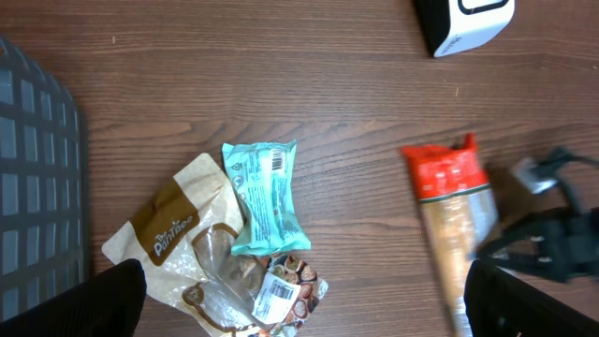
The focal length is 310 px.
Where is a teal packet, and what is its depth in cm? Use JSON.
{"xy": [258, 163], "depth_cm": 33.7}
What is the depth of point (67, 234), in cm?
26.6
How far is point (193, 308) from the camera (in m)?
0.322
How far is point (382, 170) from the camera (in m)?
0.383
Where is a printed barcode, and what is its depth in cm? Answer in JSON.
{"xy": [282, 291], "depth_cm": 31.0}
